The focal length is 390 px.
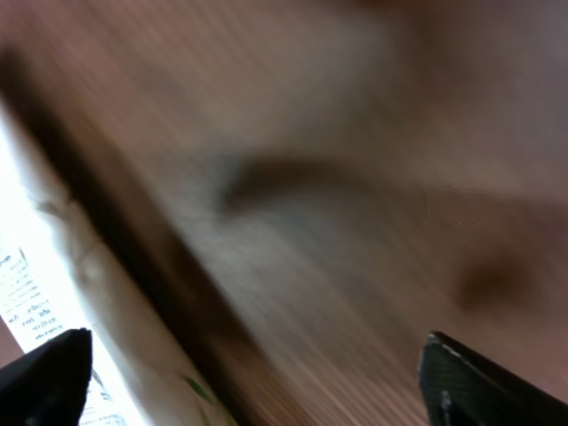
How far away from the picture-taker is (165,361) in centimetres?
13.0

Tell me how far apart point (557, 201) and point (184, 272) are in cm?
11.5

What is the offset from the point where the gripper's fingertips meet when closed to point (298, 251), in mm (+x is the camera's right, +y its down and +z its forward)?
(12, -22, 29)

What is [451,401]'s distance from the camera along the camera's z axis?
0.276 feet

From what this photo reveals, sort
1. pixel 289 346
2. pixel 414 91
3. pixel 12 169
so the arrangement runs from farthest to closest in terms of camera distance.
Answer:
pixel 289 346
pixel 12 169
pixel 414 91

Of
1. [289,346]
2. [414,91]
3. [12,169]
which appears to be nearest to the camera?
[414,91]

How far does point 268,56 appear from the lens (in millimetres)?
101

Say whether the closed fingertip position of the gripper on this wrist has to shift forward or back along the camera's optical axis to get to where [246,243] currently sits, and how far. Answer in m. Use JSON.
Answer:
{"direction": "forward", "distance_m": 0.034}

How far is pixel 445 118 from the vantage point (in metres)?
0.097

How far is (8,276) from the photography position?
0.423 ft

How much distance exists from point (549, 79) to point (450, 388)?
71 mm

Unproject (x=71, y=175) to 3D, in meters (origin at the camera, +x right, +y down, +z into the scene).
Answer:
(-0.079, -0.014, 0.136)

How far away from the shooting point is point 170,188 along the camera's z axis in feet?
0.417

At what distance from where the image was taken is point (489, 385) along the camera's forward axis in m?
0.071

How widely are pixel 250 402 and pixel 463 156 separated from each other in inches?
5.06

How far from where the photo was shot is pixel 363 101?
100mm

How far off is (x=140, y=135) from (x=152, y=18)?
1.40 inches

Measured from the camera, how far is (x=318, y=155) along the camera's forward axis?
109mm

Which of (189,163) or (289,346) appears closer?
(189,163)

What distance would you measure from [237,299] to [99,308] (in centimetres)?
4.7

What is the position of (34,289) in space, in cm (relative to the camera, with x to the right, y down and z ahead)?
(-8.6, 2.6, 12.5)

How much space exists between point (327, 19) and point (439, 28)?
0.084ft

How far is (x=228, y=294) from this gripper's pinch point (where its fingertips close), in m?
0.047

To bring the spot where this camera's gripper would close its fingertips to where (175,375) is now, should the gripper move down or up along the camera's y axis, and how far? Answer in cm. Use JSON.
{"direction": "down", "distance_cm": 2.2}

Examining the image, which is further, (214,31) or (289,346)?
(289,346)

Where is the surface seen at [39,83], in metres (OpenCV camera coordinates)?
(-0.083, -0.044, 0.124)
